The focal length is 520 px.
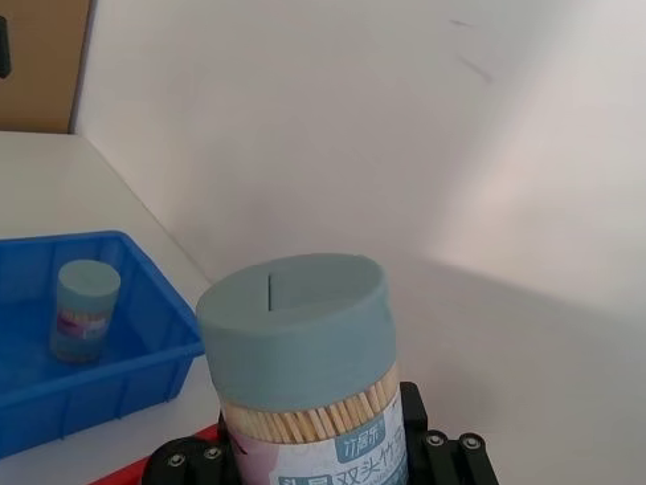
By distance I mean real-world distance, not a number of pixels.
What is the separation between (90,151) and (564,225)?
65.6 centimetres

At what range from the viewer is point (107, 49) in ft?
2.38

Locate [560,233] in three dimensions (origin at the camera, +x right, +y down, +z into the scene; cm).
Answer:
(16.5, -0.6, 36.5)

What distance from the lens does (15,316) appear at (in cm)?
46.7

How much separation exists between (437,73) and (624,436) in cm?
29.2

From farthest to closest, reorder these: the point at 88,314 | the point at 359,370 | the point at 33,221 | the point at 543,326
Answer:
the point at 33,221 > the point at 88,314 > the point at 543,326 > the point at 359,370

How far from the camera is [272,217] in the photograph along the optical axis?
550mm

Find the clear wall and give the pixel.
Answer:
(309, 420)

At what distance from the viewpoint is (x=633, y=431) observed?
34.7cm

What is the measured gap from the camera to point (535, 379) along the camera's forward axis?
38.7 centimetres

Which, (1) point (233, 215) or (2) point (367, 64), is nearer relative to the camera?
(2) point (367, 64)

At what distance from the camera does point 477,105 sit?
0.39 m

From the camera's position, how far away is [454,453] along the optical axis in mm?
141

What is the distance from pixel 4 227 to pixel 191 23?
0.31 meters

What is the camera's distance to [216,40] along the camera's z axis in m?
0.57

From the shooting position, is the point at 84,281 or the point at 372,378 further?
the point at 84,281

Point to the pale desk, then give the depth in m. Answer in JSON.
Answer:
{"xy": [8, 198], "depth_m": 0.596}

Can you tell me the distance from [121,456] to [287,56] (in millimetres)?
389

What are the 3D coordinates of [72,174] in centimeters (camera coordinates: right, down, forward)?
(-33.8, -9.2, 69.0)
